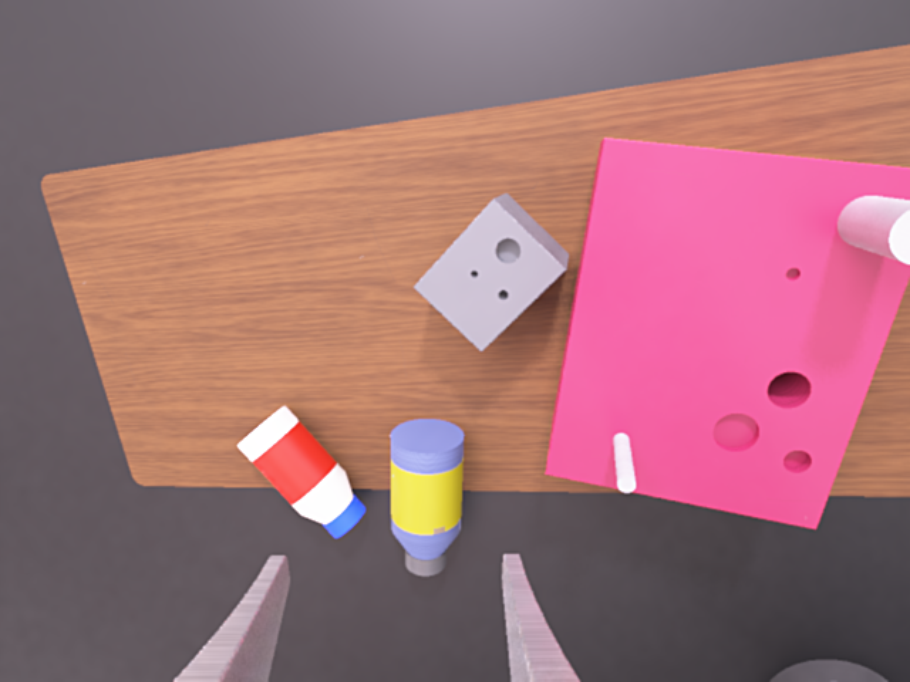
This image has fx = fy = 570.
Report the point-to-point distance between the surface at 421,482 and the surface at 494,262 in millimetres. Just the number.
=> 151
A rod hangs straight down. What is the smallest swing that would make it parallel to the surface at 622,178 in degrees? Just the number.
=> 90
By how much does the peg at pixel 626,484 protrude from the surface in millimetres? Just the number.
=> 43
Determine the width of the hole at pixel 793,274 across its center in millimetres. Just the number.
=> 6
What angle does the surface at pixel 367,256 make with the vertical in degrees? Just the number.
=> 90
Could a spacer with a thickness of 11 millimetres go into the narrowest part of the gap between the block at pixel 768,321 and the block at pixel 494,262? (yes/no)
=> No.
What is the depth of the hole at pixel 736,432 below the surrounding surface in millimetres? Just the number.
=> 5
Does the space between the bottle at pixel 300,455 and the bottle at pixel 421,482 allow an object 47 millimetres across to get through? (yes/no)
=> No.
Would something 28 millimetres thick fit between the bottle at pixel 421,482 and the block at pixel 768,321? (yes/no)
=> Yes.
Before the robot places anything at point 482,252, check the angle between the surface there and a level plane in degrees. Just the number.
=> 0
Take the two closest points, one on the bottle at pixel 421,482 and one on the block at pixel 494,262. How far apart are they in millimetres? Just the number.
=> 74
